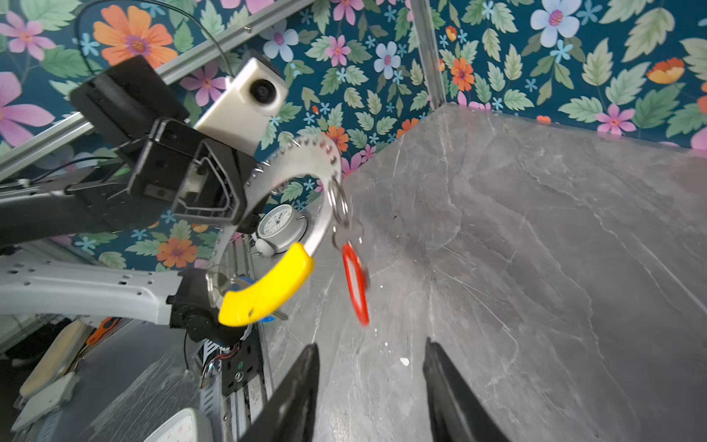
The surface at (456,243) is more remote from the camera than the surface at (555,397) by 17.0 centimeters.
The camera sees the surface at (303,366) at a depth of 7.8 centimeters.
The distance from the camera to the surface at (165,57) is 50.5 centimeters.
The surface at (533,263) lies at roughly 35.8 centimeters from the camera.
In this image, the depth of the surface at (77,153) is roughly 49.7 centimeters.
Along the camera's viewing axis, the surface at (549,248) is 36.3 centimeters out.
